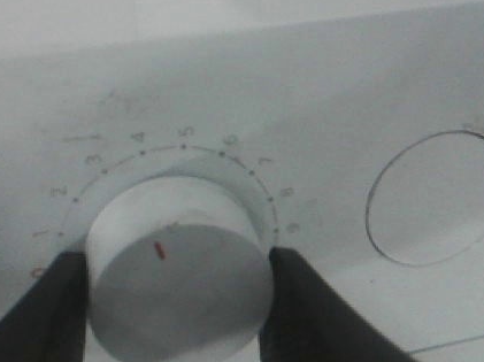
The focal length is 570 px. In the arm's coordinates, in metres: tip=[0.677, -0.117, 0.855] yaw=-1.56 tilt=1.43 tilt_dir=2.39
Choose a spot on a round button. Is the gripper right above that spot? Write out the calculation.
Round button: at (178, 267)
Spot straight below the gripper: (171, 295)
Offset right in the image ≈ -0.003 m
Offset up in the image ≈ 0.017 m
Image right, in the arm's axes = (cos(yaw), sin(yaw)) = (cos(-1.56), sin(-1.56)) = (0.011, -1.000)
Image up, in the arm's axes = (-sin(yaw), cos(yaw)) = (1.000, 0.011)
Move = offset right * image right + offset up * image up = -0.003 * (0.011, -1.000) + 0.017 * (1.000, 0.011) = (0.017, 0.003) m
Target = tip + move = (0.677, -0.117) + (0.017, 0.003) = (0.694, -0.114) m
Distance to move = sqrt(0.017^2 + 0.003^2) = 0.017 m
Lined up (within 0.02 m)? 0.017 < 0.02, so yes
